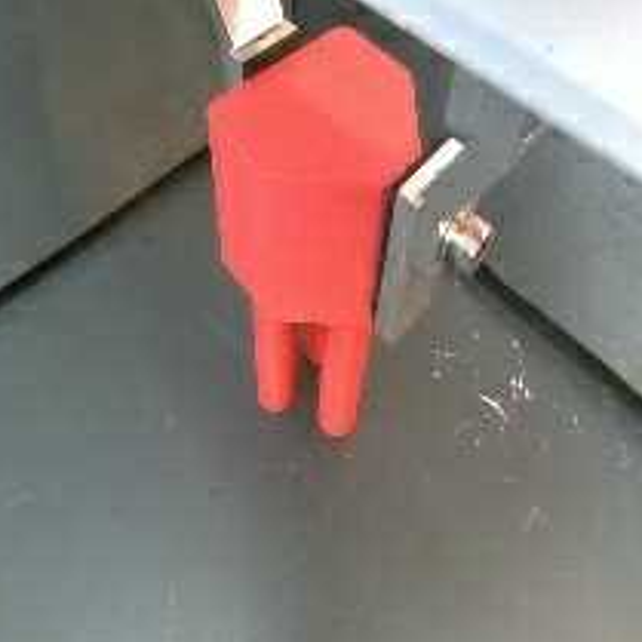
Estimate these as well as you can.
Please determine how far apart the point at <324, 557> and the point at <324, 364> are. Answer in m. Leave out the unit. 0.052
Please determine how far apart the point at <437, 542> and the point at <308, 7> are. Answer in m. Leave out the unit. 0.224
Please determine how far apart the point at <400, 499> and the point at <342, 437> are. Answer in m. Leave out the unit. 0.029
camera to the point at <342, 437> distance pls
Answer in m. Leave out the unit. 0.194
